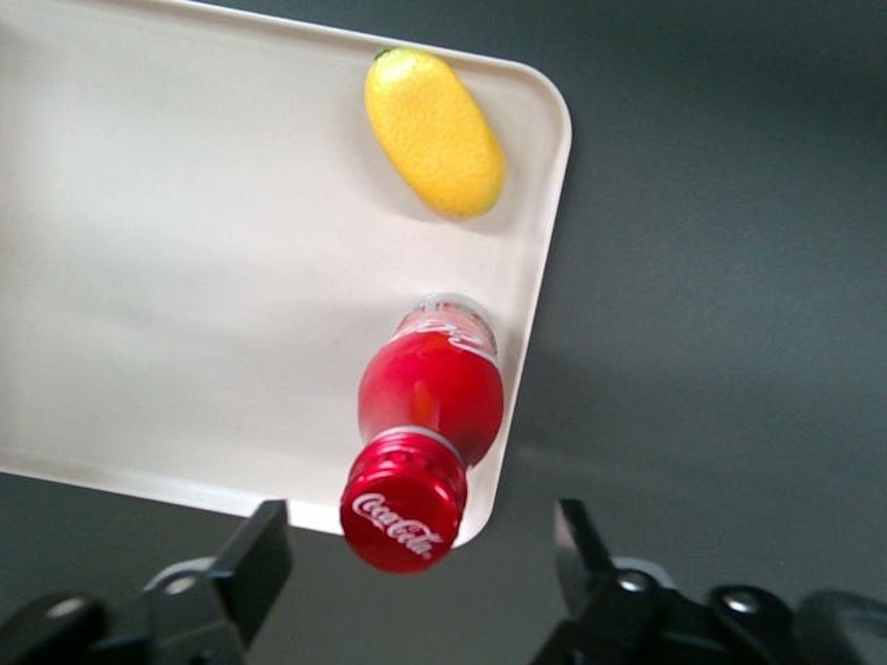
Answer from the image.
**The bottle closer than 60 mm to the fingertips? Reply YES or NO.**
YES

